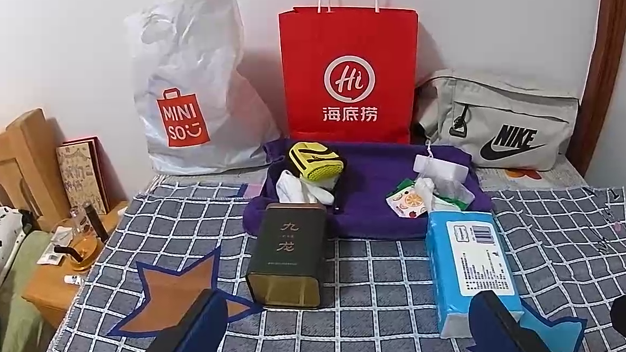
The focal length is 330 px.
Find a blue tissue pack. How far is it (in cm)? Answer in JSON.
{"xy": [470, 263], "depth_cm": 35.1}
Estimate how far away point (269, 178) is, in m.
0.504
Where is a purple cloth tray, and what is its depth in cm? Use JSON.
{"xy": [375, 179], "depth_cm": 56.7}
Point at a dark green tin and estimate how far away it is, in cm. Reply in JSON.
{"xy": [288, 257], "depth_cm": 35.0}
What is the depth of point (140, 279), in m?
0.380
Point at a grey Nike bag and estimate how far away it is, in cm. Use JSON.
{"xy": [505, 125], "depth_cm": 56.1}
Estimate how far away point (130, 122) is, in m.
0.679
